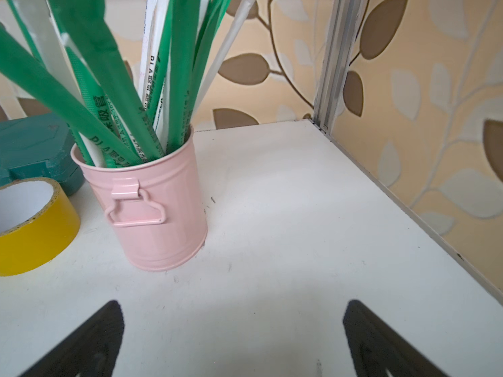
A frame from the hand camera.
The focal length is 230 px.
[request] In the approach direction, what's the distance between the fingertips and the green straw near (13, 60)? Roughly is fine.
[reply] About 0.04 meters
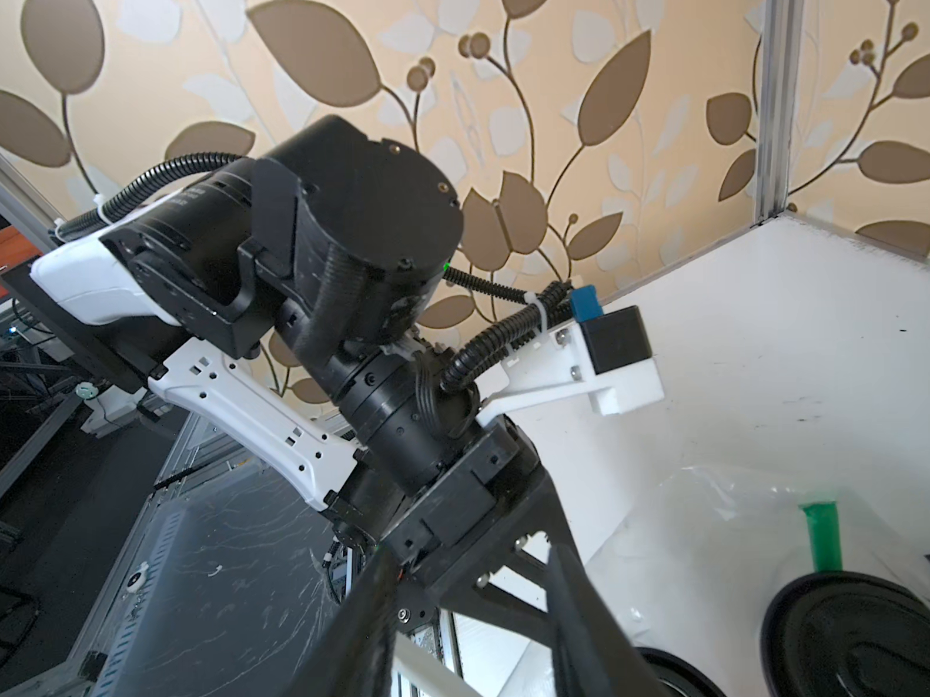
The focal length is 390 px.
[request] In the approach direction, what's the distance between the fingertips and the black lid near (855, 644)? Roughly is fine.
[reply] About 0.04 meters
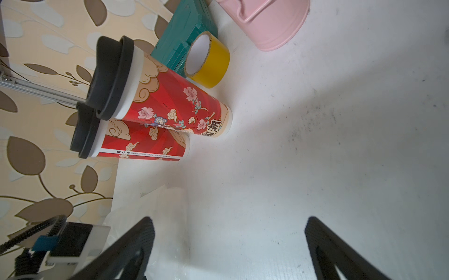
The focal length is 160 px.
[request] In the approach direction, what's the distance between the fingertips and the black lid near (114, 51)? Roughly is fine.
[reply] About 0.10 meters
